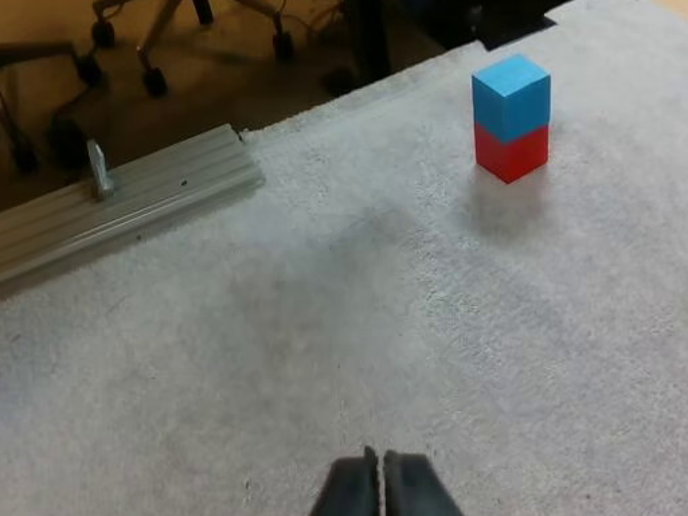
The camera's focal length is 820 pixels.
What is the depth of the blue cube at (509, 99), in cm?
56.3
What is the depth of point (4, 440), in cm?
51.6
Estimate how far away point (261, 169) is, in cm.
66.1
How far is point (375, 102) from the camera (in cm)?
69.9
